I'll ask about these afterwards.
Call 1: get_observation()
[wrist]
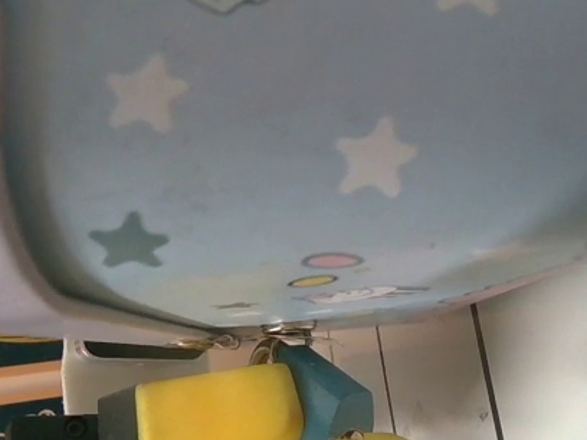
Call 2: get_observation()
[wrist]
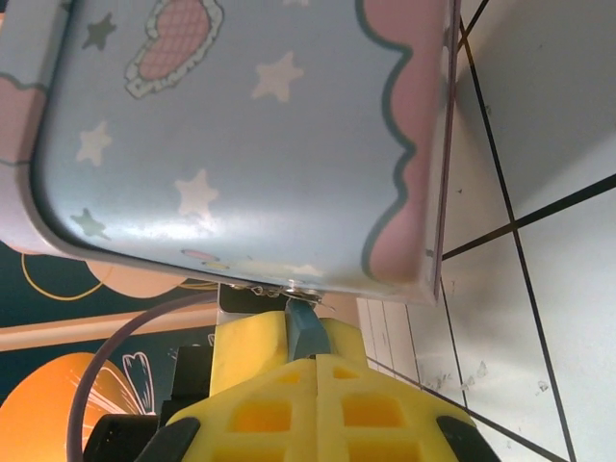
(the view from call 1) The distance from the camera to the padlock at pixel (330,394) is eleven centimetres.
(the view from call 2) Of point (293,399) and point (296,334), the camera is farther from point (296,334).
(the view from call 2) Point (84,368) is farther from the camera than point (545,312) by fifty-six centimetres.
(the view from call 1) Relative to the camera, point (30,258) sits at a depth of six centimetres.
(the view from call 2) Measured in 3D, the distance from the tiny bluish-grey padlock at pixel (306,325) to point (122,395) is seventy-four centimetres.
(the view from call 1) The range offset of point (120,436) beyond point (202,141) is seven centimetres.
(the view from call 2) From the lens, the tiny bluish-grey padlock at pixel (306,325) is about eleven centimetres away.
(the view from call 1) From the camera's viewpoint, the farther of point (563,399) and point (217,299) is point (563,399).
